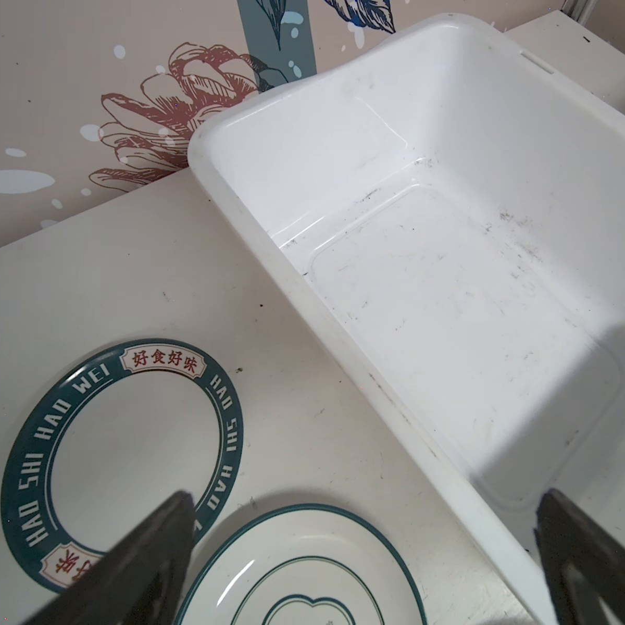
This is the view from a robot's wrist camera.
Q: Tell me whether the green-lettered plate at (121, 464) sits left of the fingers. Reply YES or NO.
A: YES
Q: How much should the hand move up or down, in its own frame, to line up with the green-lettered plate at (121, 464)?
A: down: 15.6 centimetres
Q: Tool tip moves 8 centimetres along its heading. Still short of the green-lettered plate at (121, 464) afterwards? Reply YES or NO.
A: YES
